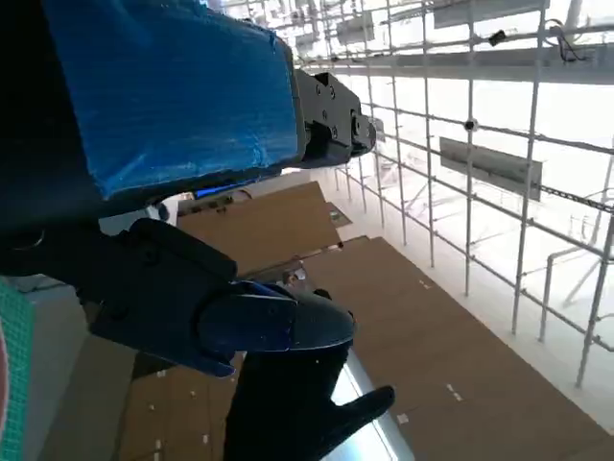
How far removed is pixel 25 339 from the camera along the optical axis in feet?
1.511

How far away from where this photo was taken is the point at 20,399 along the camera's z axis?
1.371ft
